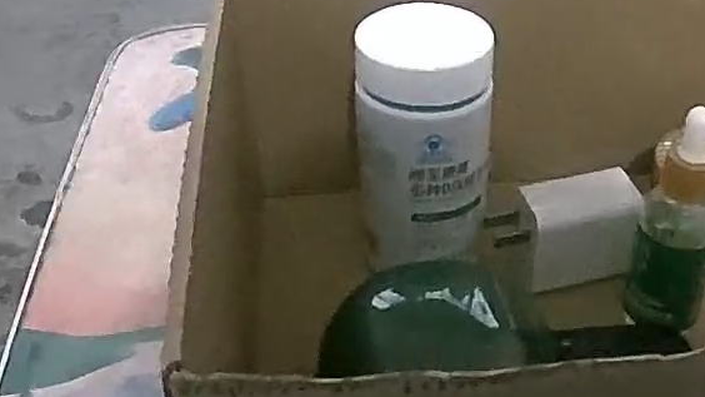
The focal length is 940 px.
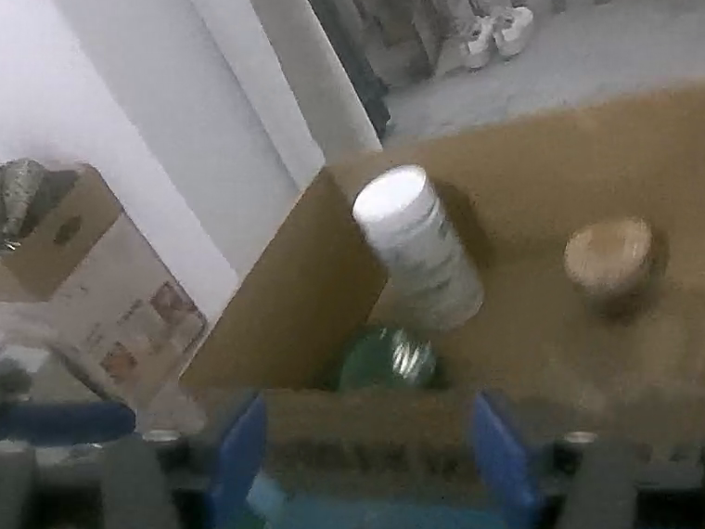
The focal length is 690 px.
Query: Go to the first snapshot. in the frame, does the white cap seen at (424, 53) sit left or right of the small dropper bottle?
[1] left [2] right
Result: 1
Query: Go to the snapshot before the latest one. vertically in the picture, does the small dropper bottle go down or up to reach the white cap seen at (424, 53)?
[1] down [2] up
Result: 2
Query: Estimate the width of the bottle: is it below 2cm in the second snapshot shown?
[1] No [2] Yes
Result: 1
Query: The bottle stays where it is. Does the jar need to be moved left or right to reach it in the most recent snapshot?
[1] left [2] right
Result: 1
